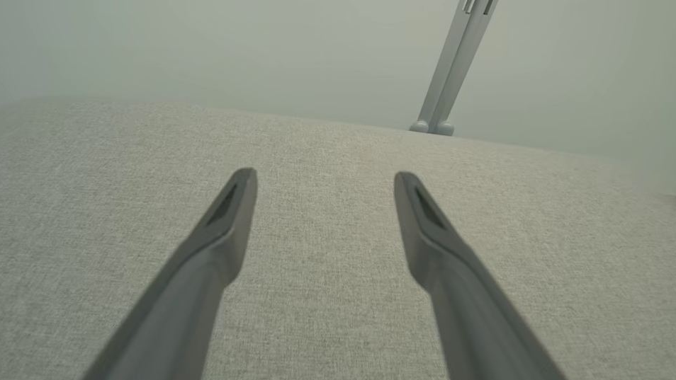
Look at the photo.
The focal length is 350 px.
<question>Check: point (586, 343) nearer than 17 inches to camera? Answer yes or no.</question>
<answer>yes</answer>
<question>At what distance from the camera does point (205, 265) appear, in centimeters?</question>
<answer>Roughly 7.4 centimeters.</answer>
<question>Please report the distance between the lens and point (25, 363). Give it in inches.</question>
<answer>Close to 6.1 inches.</answer>
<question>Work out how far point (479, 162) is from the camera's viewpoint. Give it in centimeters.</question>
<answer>I'd say 37.7 centimeters.</answer>
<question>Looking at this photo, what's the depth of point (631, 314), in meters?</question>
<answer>The depth is 0.248 meters.</answer>
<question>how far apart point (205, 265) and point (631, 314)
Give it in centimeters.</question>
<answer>Estimated: 29.6 centimeters.</answer>
